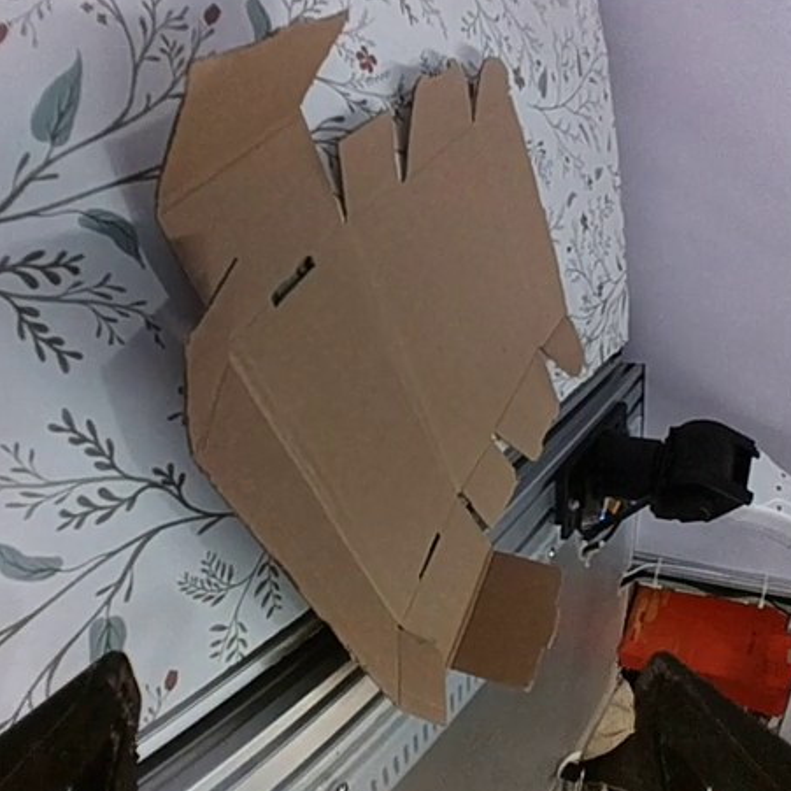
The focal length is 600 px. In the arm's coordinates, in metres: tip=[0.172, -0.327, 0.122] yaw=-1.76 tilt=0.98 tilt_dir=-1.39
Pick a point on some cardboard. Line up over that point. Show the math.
Cardboard: at (381, 330)
Where the gripper would land: (69, 528)
Gap right in the picture ≈ 0.153 m
Gap up in the picture ≈ 0.056 m
Picture right, in the arm's axes = (cos(yaw), sin(yaw)) = (cos(-1.76), sin(-1.76)) = (-0.188, -0.982)
Picture up, in the arm's axes = (-sin(yaw), cos(yaw)) = (0.982, -0.188)
Move = gap right * picture right + gap up * picture up = 0.153 * (-0.188, -0.982) + 0.056 * (0.982, -0.188) = (0.026, -0.161) m
Target = tip + move = (0.172, -0.327) + (0.026, -0.161) = (0.198, -0.488) m
Distance to move = sqrt(0.026^2 + (-0.161)^2) = 0.163 m
Lined up already (within 0.02 m)? 0.163 >= 0.02, so no
